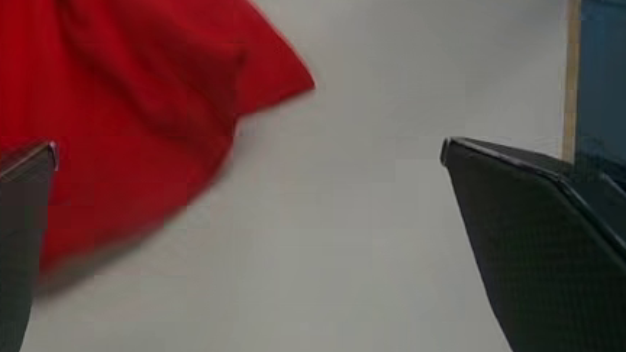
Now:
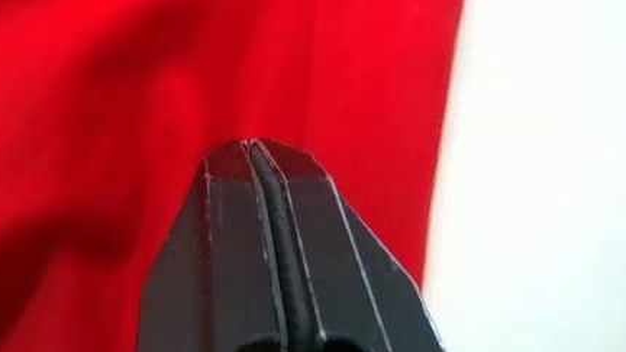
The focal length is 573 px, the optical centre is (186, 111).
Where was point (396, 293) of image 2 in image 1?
on the gripper
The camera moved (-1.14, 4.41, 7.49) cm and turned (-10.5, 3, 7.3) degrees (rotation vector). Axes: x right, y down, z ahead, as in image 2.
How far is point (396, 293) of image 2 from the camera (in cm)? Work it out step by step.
Same point in image 1: it moves with the camera, so can't triangulate
Estimated depth ≈ 6.1 cm
